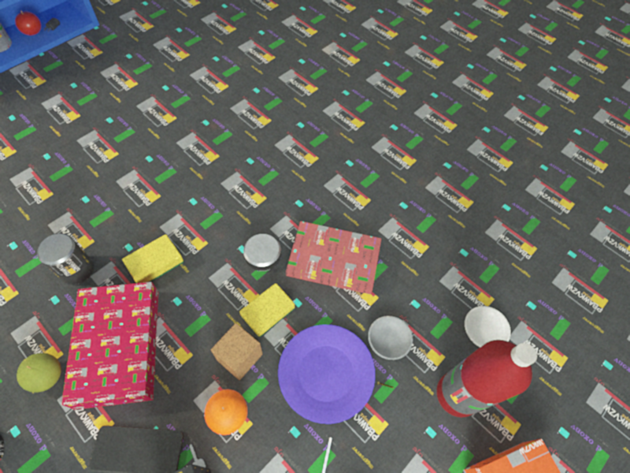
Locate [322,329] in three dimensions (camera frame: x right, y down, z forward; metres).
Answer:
(0.016, 0.199, 0.953)

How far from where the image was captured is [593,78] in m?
1.401

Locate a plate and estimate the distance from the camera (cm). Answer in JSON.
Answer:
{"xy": [326, 374], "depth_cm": 91.8}

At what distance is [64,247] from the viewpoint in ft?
3.019

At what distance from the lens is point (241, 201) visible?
112.4 cm

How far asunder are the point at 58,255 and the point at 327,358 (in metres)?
0.589

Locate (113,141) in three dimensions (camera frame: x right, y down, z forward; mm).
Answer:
(-543, -256, 1205)

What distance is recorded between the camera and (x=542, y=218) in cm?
113.2

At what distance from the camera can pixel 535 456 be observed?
78.5 centimetres

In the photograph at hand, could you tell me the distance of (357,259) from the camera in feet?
3.365

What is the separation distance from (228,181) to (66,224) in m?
0.399

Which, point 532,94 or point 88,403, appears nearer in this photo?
point 88,403

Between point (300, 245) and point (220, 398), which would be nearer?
point (220, 398)

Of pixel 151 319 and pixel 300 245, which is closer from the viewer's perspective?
pixel 151 319

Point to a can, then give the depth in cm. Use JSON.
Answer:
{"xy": [262, 252], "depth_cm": 101.6}

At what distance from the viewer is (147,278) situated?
3.245ft

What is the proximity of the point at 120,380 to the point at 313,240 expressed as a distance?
19.40 inches

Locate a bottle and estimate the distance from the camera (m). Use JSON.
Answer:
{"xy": [487, 378], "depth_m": 0.692}

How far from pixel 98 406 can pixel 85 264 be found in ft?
0.982

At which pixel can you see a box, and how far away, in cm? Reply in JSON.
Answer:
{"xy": [237, 351], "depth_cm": 85.6}

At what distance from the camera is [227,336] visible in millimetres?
869
